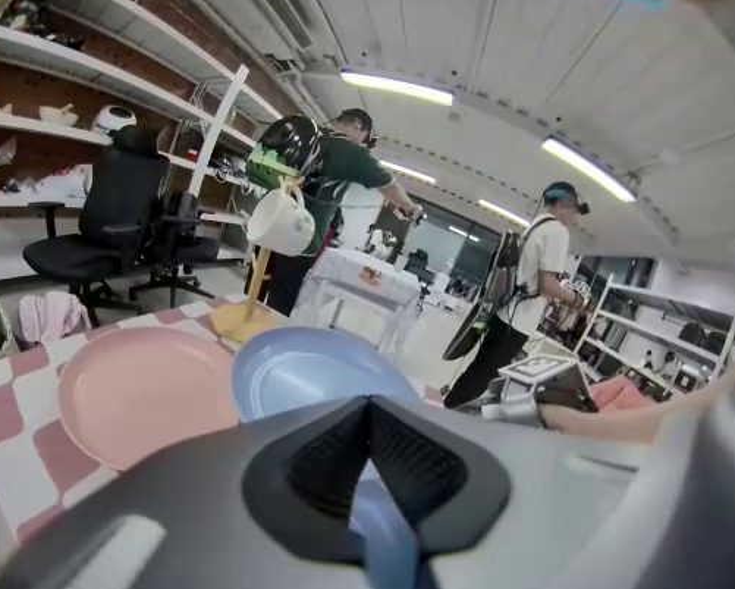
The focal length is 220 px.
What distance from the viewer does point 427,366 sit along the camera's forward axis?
7.251ft

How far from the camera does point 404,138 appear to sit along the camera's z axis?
3.510 m

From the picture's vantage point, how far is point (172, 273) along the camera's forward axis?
1286mm

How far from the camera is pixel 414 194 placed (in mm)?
4646

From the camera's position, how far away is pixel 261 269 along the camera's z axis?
1.430 ft

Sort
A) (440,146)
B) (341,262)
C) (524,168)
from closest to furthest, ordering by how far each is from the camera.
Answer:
1. (341,262)
2. (524,168)
3. (440,146)

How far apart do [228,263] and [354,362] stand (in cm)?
273.8

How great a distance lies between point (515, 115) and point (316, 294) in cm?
269.1

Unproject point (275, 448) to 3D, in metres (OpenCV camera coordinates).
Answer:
(-0.035, 0.058, 0.070)

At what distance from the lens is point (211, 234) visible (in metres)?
2.438

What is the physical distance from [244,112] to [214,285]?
209.8 centimetres

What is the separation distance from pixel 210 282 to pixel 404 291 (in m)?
1.833

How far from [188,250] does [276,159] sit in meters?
0.871

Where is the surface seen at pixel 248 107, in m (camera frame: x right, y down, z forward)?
(-1.298, -2.060, 1.823)

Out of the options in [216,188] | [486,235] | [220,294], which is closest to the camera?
[220,294]

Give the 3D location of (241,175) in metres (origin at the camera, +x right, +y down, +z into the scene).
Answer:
(-1.352, -1.283, 2.016)

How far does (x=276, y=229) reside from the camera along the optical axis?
1.071ft

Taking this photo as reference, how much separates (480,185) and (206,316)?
15.026ft

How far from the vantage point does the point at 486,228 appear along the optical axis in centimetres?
446.4

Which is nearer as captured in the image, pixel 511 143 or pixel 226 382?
pixel 226 382

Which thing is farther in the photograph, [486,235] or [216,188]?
[486,235]

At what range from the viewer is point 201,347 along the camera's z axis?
315mm
